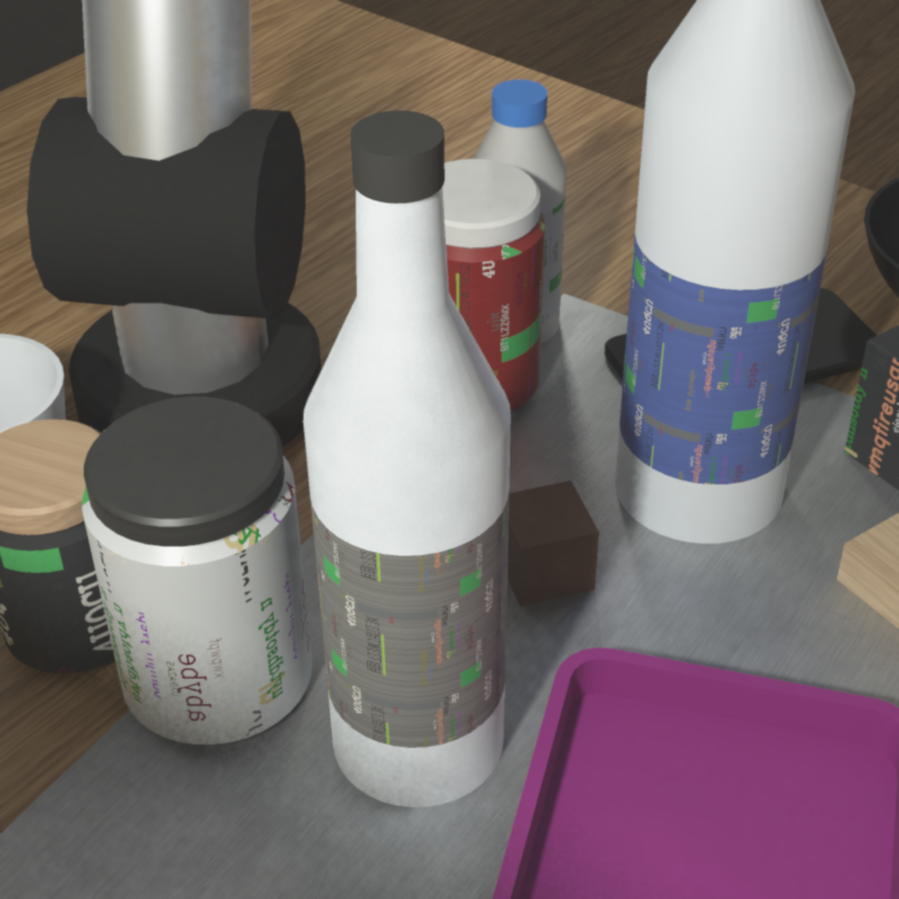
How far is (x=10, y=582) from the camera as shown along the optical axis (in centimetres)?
67.5

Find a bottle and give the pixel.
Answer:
(409, 494)

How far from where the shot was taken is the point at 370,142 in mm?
486

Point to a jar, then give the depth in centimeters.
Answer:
(200,567), 60.7 centimeters

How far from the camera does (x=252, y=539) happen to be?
0.614 m

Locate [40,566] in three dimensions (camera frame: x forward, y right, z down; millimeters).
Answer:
(665, -176, 51)

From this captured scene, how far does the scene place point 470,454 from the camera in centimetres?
54.2

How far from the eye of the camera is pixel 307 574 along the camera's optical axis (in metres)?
0.765

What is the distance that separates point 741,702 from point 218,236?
0.327 metres

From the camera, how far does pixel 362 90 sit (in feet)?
3.785

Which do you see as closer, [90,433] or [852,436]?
[90,433]

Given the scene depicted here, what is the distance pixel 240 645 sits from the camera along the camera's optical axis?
0.642 metres

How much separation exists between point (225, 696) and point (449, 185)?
29.7 cm

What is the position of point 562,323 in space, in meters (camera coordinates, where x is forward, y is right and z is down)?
(0.924, 0.068, -0.076)

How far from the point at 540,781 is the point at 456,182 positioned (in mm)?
325

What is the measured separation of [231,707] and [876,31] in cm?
253.9

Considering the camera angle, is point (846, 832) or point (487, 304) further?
point (487, 304)

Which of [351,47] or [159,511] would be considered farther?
[351,47]

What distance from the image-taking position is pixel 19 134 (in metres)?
1.107
